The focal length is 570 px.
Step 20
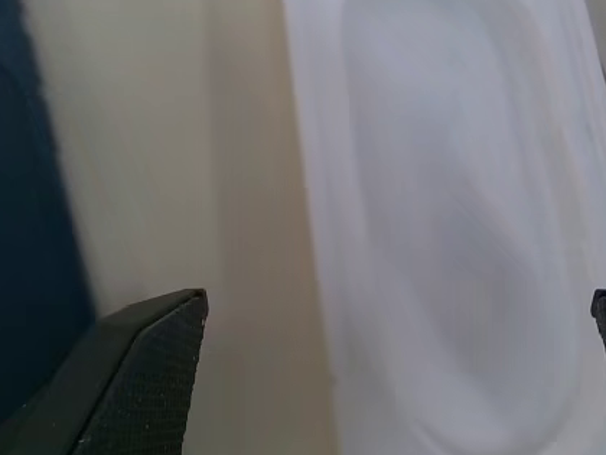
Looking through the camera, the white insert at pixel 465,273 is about 136 millimeters away.
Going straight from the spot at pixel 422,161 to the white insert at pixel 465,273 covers 30 millimeters.
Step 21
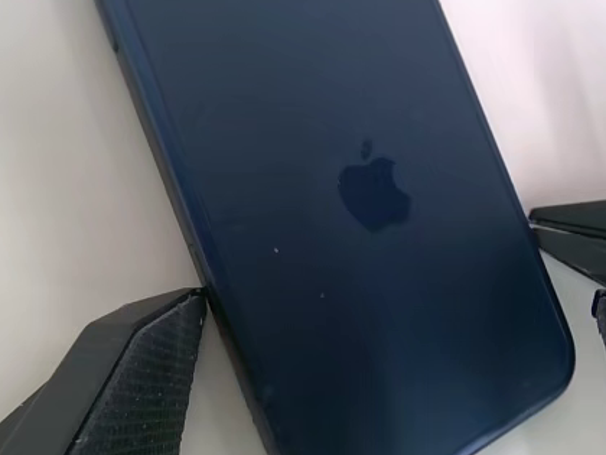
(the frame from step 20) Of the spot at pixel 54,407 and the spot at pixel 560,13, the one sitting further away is the spot at pixel 560,13.
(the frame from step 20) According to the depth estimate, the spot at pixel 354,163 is 131 millimeters from the camera.
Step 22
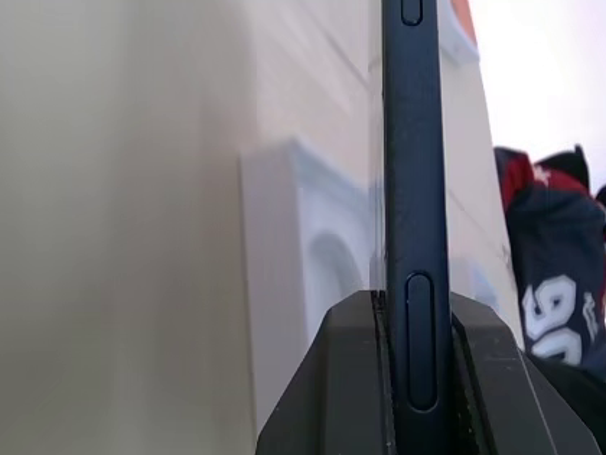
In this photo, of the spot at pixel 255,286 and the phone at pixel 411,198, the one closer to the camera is the phone at pixel 411,198.
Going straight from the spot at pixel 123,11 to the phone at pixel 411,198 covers 121 millimeters.
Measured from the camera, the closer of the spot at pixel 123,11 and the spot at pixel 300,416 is the spot at pixel 300,416.
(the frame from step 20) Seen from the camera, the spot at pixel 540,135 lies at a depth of 157 millimeters.
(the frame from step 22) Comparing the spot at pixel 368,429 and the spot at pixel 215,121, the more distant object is the spot at pixel 215,121.
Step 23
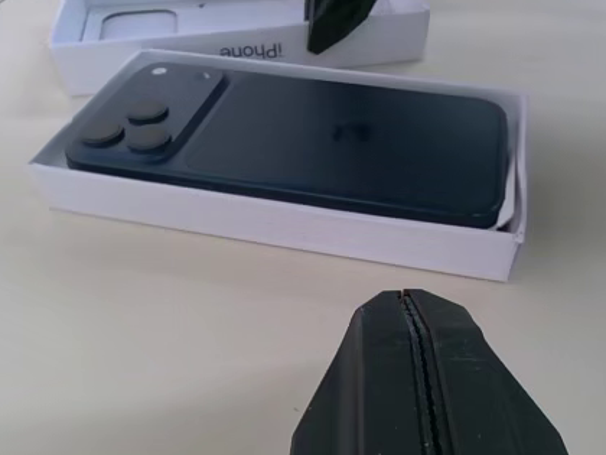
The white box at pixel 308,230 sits 181 millimeters from the camera.
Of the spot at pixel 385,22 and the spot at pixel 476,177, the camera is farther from the spot at pixel 385,22.
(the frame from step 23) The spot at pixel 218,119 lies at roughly 208 millimeters from the camera.
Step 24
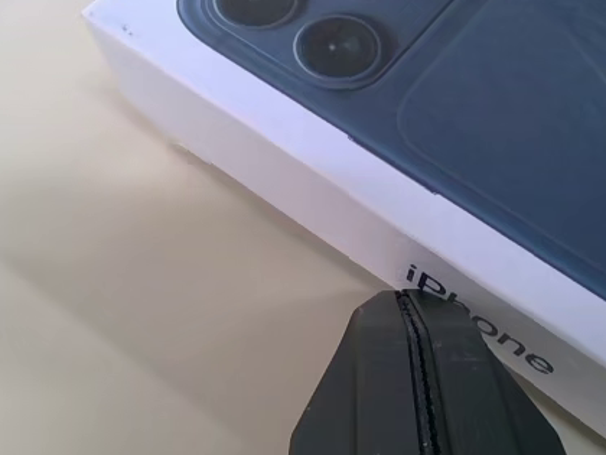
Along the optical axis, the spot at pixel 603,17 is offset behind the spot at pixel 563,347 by 25 millimeters.
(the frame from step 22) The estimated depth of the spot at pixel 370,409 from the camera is 62 millimeters.
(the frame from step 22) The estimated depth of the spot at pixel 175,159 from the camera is 171 millimeters.
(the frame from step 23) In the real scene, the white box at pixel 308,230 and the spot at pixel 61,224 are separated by 90 millimeters, point to point.
